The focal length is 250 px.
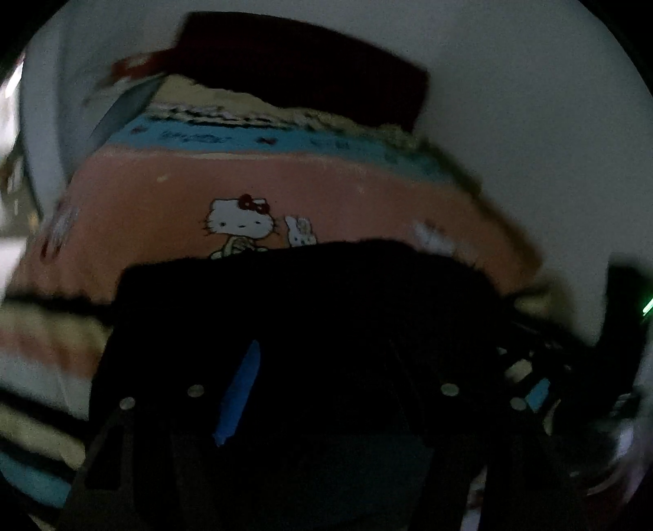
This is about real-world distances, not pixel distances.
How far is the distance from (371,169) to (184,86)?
3.278 ft

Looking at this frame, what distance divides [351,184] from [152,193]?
554mm

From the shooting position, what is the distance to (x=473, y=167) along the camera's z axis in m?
1.000

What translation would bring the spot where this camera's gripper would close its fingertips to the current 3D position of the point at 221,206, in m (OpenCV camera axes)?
(-0.209, -0.177, 0.348)

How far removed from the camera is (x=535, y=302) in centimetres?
58.7

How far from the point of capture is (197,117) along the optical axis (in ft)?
2.564

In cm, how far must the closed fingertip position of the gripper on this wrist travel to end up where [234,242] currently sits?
34.9

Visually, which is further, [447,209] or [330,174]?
[447,209]

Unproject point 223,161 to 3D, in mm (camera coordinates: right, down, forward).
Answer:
(-278, -321, 615)

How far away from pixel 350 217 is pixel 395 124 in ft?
3.755

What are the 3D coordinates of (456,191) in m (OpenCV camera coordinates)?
(0.621, -0.390, 1.001)

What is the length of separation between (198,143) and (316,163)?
399 mm

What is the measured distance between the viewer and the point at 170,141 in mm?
633

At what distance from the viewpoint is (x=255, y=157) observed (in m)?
0.679

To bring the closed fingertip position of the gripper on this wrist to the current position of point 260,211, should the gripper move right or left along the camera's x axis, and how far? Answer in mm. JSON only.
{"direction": "left", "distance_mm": 132}

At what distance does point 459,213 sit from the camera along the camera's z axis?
875mm

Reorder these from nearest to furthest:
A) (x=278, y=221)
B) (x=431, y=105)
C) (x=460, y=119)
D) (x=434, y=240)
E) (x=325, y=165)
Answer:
(x=278, y=221), (x=434, y=240), (x=325, y=165), (x=460, y=119), (x=431, y=105)

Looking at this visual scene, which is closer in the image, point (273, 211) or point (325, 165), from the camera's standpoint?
point (273, 211)

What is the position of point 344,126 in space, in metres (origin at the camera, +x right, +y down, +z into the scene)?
(0.108, -0.732, 1.083)

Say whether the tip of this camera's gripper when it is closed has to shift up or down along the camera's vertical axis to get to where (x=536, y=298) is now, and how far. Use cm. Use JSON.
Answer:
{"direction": "down", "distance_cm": 3.9}

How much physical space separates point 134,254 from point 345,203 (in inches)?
20.06

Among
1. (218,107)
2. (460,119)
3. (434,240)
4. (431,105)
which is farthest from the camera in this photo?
(431,105)

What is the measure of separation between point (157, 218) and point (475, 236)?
3.128ft

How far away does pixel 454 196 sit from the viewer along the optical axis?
96.2 centimetres

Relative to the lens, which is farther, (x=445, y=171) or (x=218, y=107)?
(x=445, y=171)

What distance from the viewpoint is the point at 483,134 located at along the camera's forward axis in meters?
0.900

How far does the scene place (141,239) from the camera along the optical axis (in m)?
0.350
